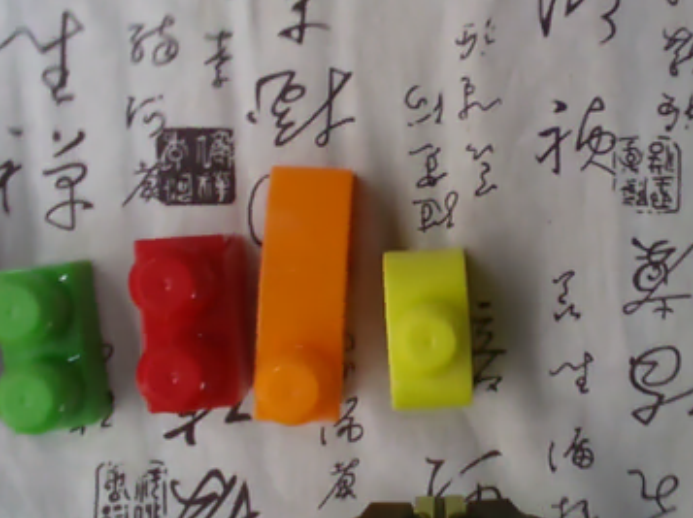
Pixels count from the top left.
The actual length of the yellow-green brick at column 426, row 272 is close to 5.8 centimetres.
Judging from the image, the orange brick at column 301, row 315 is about 9.5 centimetres long.
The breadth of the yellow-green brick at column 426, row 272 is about 2.9 centimetres.
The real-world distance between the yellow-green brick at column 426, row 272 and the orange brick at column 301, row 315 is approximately 4.7 centimetres.
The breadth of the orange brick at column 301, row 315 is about 3.0 centimetres.
